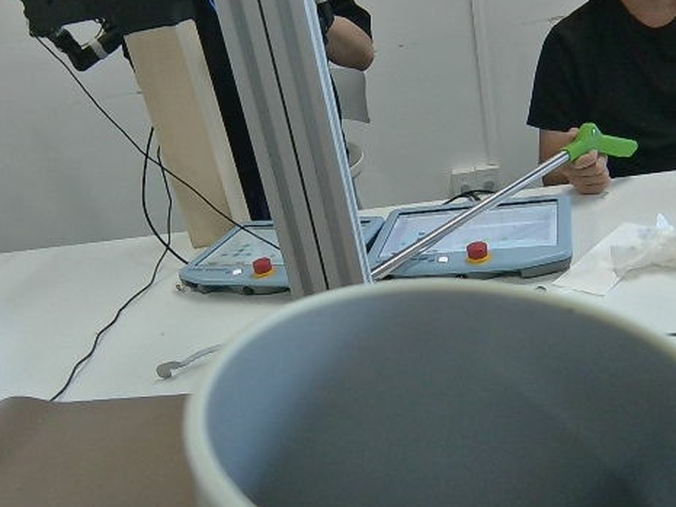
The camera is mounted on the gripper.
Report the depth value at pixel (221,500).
Approximately 0.092 meters
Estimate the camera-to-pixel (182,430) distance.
Approximately 0.591 meters
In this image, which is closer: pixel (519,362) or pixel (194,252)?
Pixel (519,362)
